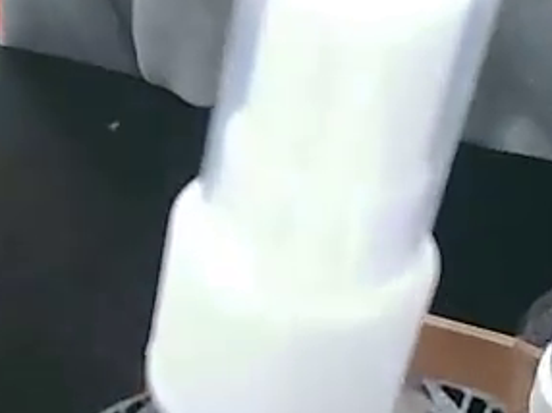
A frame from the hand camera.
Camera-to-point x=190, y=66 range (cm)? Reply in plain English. 48.4 cm or so.
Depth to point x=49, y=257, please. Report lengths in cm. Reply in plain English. Estimated at 39.4 cm.
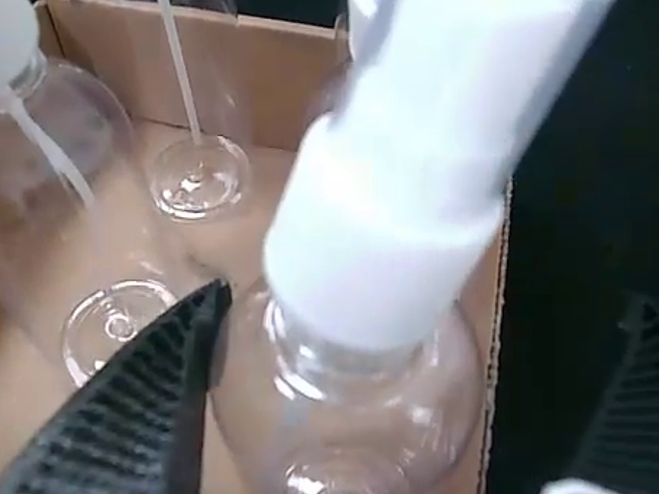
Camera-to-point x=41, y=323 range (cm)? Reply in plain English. 15.1 cm or so.
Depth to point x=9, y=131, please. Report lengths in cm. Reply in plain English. Estimated at 10.9 cm.
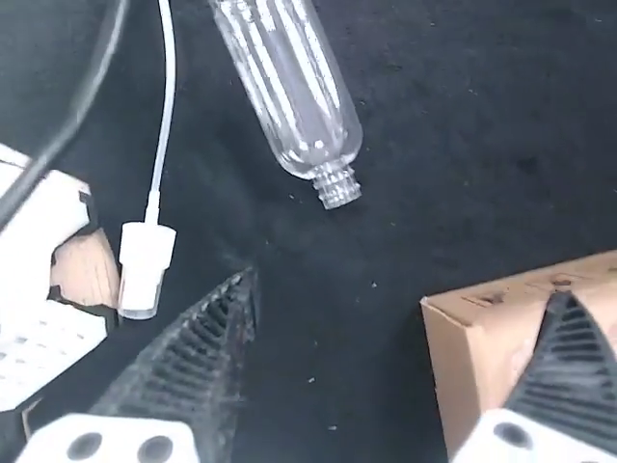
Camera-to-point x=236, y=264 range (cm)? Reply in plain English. 21.8 cm or so.
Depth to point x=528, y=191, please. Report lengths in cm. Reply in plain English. Estimated at 23.9 cm.
